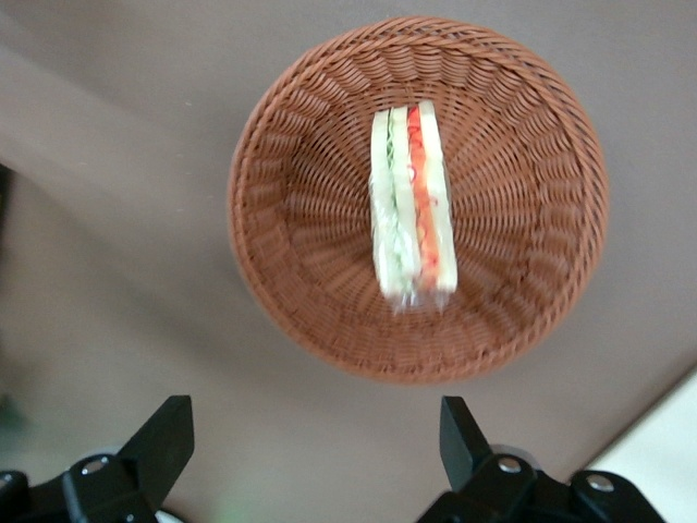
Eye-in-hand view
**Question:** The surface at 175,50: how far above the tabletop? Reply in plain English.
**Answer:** The surface at 175,50 is 0.0 cm above the tabletop.

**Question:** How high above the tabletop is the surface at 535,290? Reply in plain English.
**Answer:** Relative to the tabletop, the height of the surface at 535,290 is 3.6 cm.

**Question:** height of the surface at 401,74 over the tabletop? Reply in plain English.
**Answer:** Measured up from the tabletop, the surface at 401,74 is at 1.9 cm.

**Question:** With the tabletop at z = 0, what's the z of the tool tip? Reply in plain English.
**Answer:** The tool tip's height over the tabletop is 24.9 cm.

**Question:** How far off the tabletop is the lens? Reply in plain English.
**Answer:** The camera is 37.9 cm above the tabletop.

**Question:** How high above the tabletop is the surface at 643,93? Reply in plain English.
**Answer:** The surface at 643,93 is 0.0 cm above the tabletop.

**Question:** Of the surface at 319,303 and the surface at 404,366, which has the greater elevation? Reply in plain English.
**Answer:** Of the surface at 319,303 and the surface at 404,366, the surface at 404,366 is higher.

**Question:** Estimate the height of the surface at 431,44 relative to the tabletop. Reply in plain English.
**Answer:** Relative to the tabletop, the height of the surface at 431,44 is 5.0 cm.

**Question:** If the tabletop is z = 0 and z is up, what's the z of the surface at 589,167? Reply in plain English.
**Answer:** Relative to the tabletop, the height of the surface at 589,167 is 5.7 cm.

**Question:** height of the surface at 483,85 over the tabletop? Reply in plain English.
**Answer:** The surface at 483,85 is 2.3 cm above the tabletop.

